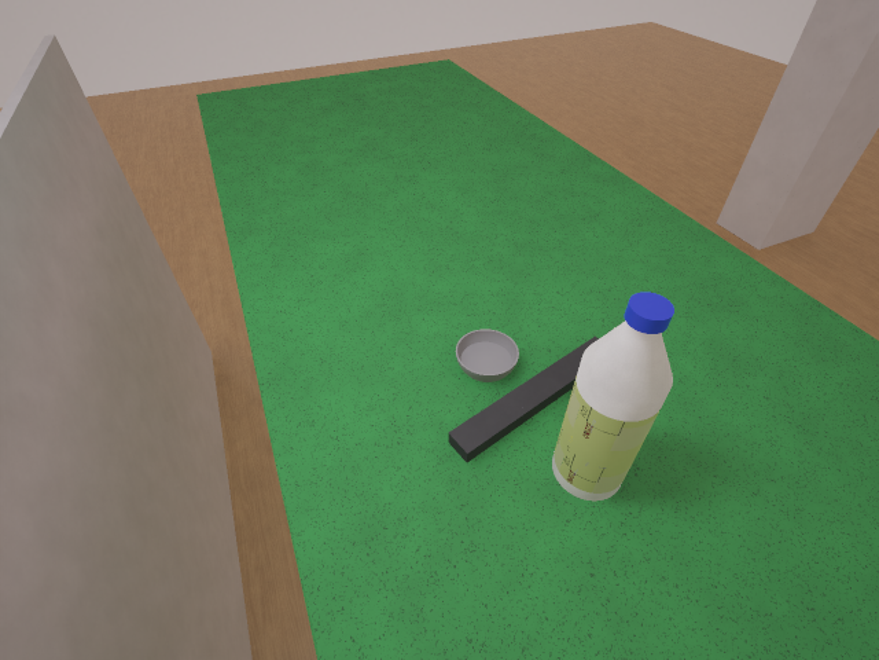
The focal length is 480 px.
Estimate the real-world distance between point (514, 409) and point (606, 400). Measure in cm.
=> 16.3
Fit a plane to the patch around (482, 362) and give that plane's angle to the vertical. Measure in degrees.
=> 90
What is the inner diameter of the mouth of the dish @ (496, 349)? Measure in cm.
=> 7.1
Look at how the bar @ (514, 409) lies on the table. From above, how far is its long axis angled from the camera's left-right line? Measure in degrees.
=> 37
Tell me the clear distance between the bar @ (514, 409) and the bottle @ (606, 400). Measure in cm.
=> 4.3
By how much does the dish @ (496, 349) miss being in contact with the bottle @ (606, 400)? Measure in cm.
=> 9.7
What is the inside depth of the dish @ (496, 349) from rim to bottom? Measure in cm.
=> 1.6
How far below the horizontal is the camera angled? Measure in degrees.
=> 44
